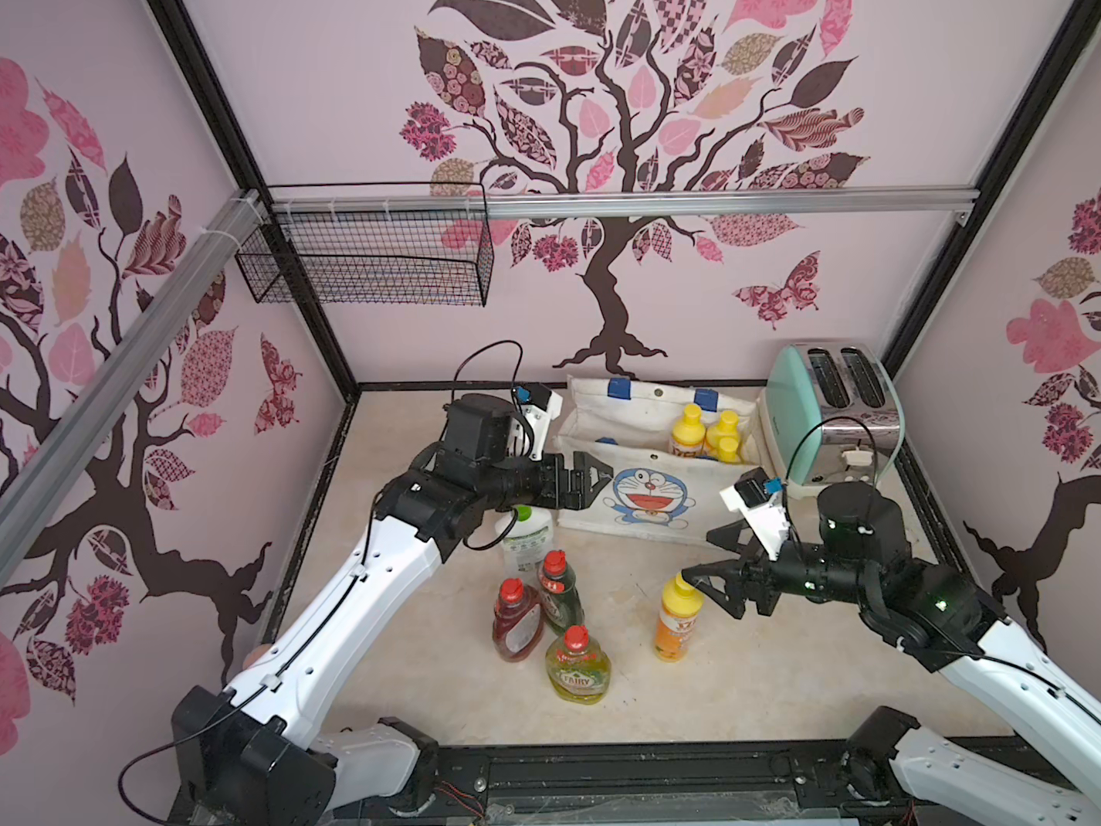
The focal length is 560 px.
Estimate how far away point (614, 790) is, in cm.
75.5
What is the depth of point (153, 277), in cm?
72.0
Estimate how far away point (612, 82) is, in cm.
82.4
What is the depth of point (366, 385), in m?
1.282
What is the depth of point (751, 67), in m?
0.811
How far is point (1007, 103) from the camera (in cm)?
85.5
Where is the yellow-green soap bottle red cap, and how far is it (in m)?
(579, 667), 0.727 m
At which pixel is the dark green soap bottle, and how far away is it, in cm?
(560, 597), 78.2 cm
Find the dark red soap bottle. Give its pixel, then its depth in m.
(519, 620), 0.773 m
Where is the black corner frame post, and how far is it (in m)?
(211, 92), 0.795 m
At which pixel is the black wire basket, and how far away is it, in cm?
(412, 259), 81.5 cm
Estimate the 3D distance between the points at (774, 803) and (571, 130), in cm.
100.6
